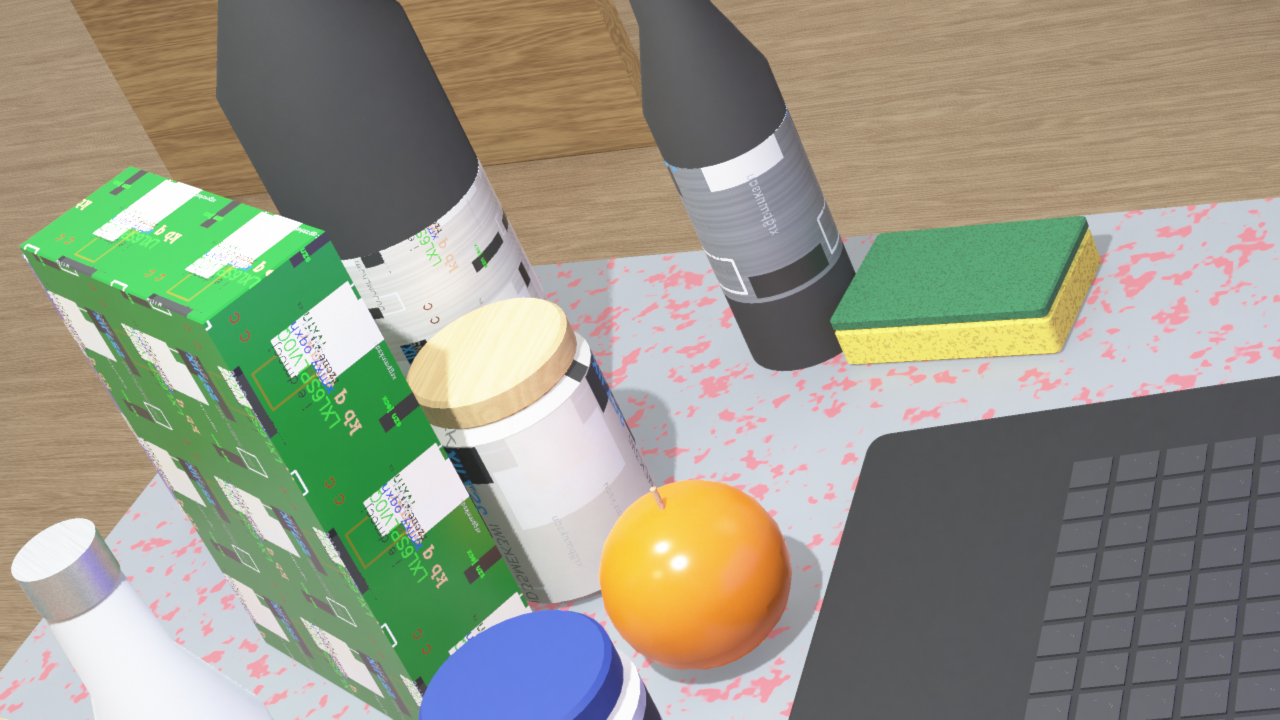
* **range to the jar at x=532, y=441 (centimetres):** 102.5
* **range to the sponge at x=967, y=292 (centimetres):** 110.3
* **range to the box at x=280, y=430 (centimetres):** 93.5
